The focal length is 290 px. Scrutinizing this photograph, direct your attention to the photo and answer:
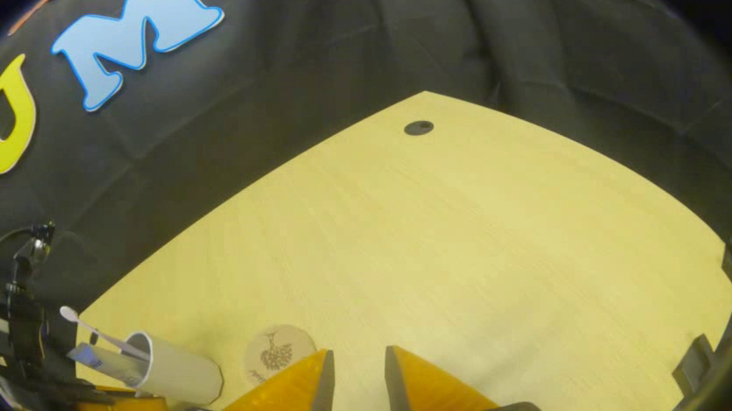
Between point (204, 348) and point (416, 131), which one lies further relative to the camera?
point (416, 131)

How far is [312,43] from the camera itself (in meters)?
0.497

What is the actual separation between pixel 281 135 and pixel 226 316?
419 millimetres

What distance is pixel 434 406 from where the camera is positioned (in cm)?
7.6

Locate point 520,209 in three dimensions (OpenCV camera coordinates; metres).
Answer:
(0.192, -0.002, 0.325)

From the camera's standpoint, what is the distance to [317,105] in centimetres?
57.7

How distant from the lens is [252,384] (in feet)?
0.739

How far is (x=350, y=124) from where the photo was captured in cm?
63.9

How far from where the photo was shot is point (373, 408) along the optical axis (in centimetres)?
19.0

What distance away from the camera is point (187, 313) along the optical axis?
325 mm

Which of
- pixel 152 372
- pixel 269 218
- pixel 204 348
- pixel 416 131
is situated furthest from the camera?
pixel 416 131

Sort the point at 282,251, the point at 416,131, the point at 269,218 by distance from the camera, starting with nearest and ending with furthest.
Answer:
the point at 282,251, the point at 269,218, the point at 416,131

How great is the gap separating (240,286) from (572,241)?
0.418 metres

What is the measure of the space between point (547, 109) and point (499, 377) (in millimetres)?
622

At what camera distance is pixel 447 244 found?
1.033ft

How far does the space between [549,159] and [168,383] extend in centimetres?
57.6

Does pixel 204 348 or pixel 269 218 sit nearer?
pixel 204 348

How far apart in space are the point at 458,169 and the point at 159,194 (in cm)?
56.4

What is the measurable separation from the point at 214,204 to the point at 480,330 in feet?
1.848

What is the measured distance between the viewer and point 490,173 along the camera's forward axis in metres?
0.390

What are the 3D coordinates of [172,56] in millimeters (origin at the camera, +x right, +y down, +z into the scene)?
(-336, -334, 373)

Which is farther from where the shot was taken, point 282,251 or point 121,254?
point 121,254

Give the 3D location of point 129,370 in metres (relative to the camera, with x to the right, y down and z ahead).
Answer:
(-0.208, 0.154, 0.145)
